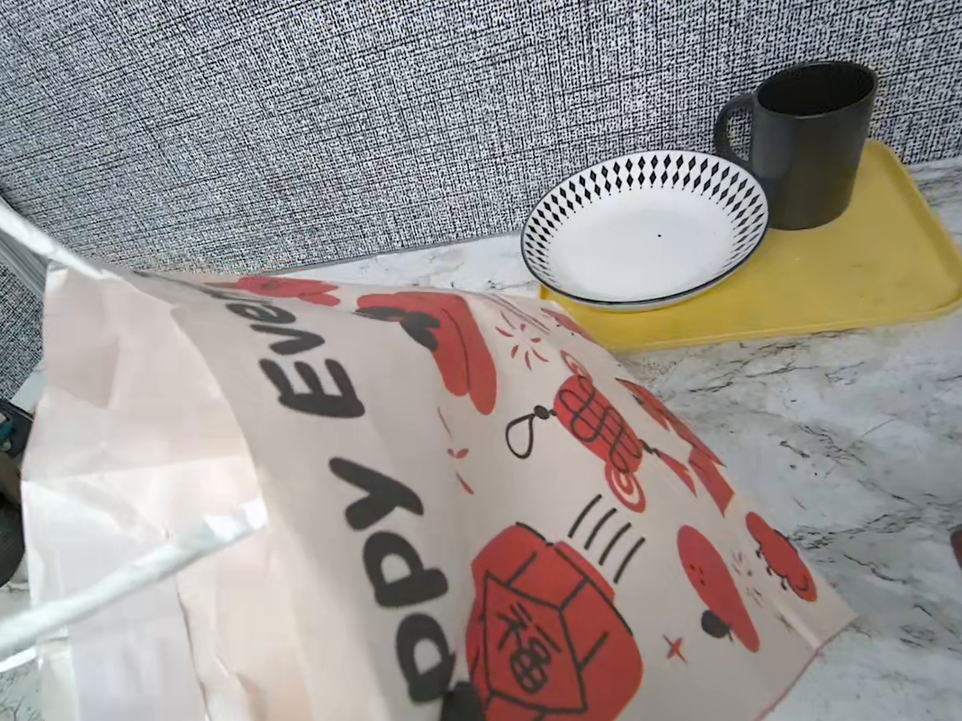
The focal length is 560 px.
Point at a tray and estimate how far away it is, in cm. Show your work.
Location: (869, 270)
Opposite edges: (633, 351), (934, 214)
Size in pixels = √((934 - 633)² + (351 - 214)²) = 331 px
Real size ≈ 26.2 cm
Depth = focal length · real size / size in pixels = 560 · 26.2 / 331 = 44.3 cm
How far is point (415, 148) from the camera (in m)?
0.63
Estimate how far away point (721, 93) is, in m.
0.54
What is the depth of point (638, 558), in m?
0.15
